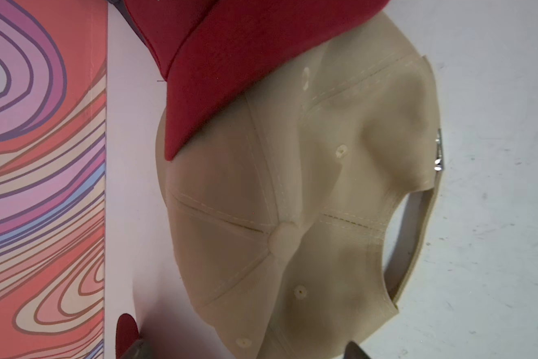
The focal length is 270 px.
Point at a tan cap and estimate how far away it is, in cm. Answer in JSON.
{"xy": [285, 188], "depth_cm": 12.2}
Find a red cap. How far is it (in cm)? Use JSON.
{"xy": [226, 18], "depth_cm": 13.7}
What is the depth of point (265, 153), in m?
0.122
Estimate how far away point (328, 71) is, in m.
0.128
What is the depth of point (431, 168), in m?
0.144
